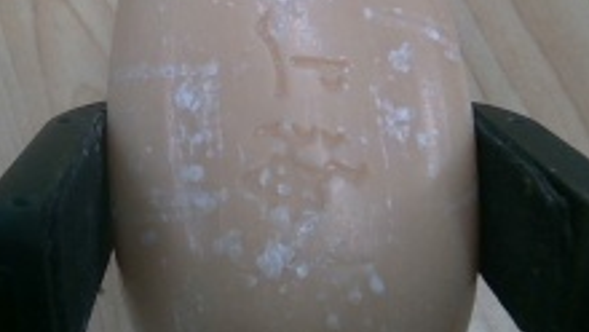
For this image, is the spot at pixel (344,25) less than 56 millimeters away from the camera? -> No
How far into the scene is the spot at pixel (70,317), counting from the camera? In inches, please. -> 2.9 inches
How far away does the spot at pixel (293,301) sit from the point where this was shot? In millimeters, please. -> 74 millimeters
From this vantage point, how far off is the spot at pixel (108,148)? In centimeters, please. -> 8.6 centimeters
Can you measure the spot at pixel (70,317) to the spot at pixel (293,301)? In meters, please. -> 0.028 meters
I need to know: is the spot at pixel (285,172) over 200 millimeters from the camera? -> No
